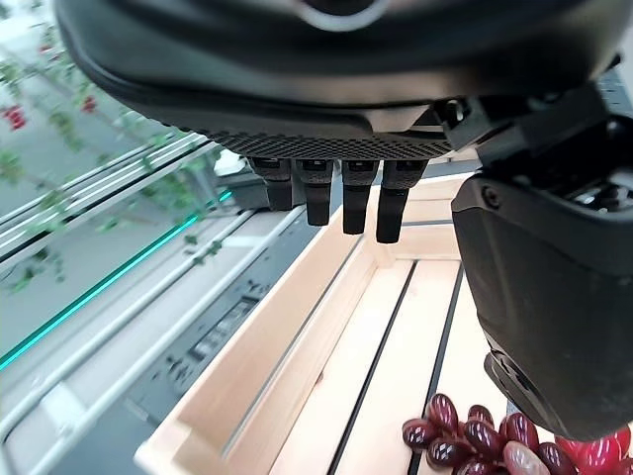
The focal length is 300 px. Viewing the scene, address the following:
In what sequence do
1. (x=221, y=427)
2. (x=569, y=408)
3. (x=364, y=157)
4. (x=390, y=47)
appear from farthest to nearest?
(x=221, y=427)
(x=364, y=157)
(x=569, y=408)
(x=390, y=47)

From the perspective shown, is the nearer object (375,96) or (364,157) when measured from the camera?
(375,96)

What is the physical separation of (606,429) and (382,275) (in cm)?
39.5

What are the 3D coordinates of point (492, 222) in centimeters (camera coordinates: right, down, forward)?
(3.2, -0.5, 6.1)

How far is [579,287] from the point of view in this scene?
0.163 ft

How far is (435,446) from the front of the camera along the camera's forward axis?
0.226 metres

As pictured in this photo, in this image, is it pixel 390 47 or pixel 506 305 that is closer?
pixel 390 47

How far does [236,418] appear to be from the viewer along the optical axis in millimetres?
277

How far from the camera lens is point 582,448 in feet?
0.615

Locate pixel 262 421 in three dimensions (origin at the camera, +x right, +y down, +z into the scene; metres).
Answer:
(-0.069, 0.169, 0.296)

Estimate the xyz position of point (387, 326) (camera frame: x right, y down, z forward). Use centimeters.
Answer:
(6.9, 9.9, 38.2)

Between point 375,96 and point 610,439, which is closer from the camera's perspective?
point 375,96

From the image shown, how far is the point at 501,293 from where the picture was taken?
0.065 meters

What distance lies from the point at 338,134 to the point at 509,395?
86 mm

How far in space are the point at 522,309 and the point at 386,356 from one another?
31.1cm

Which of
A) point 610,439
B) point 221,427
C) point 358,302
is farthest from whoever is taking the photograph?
point 358,302

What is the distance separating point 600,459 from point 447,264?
0.263m

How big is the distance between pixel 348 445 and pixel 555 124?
32.4cm

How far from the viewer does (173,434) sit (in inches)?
8.93

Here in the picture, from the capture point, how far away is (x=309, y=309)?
14.15 inches

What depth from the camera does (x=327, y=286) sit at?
1.281 ft

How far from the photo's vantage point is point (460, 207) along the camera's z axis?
0.069m

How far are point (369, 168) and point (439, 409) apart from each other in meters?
0.216
